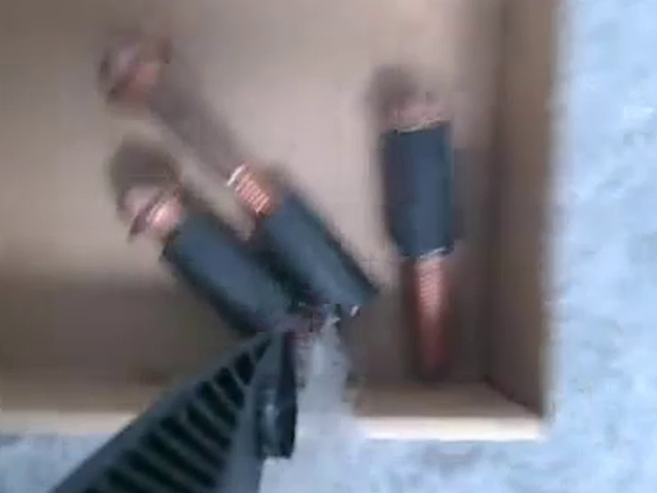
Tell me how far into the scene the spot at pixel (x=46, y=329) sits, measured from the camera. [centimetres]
About 21.9 cm.
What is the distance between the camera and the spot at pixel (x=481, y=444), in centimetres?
About 22.5 cm.
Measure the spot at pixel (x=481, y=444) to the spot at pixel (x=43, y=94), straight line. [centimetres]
About 15.5 cm.
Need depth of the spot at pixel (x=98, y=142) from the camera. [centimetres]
About 22.1 cm.
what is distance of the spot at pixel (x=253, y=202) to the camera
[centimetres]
About 21.0 cm.
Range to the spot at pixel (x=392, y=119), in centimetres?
About 21.4 cm.
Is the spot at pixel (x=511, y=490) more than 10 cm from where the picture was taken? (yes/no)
Yes.
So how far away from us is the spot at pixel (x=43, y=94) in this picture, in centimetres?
About 22.0 cm.
